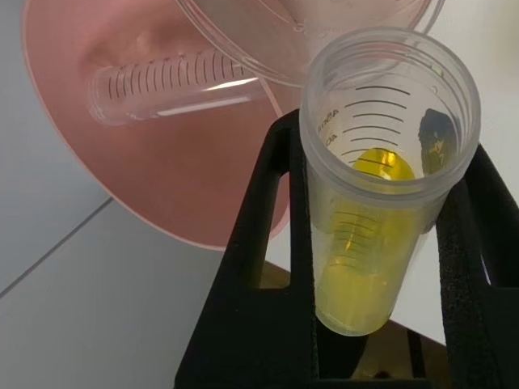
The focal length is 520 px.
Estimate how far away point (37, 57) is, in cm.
24.9
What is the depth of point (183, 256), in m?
0.60
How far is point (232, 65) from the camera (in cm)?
24.7
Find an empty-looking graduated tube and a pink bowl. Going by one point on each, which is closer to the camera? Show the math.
Empty-looking graduated tube: pixel (155, 87), depth ≈ 25.5 cm
Pink bowl: pixel (170, 162), depth ≈ 29.8 cm
Depths: 25.5 < 29.8
Closer to the camera: empty-looking graduated tube
